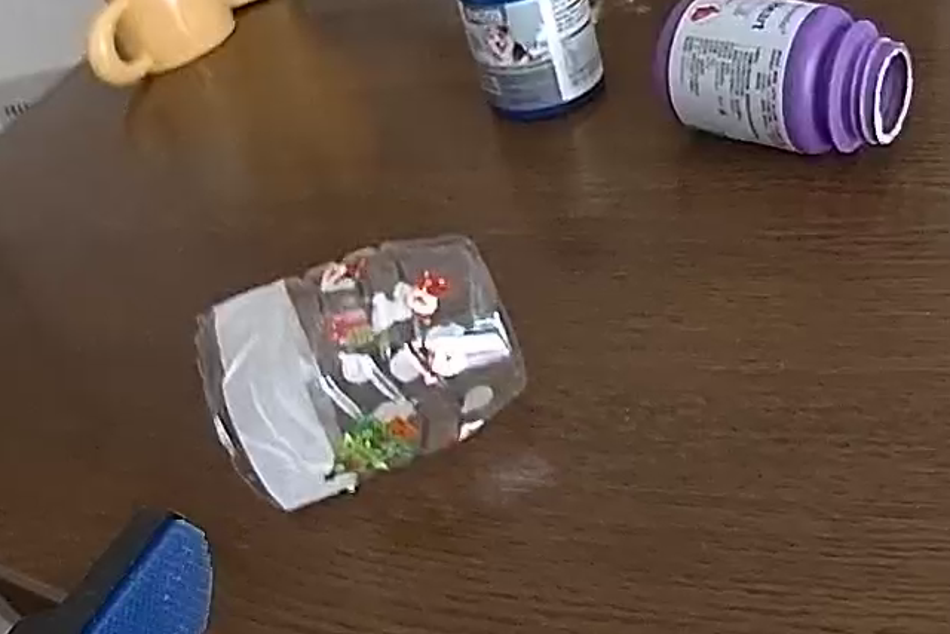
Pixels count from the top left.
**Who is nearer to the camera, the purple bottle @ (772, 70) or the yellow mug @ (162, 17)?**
purple bottle

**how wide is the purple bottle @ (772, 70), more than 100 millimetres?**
Nope

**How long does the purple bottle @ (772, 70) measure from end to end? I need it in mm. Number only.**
108

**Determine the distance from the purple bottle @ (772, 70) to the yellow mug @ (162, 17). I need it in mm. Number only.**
500

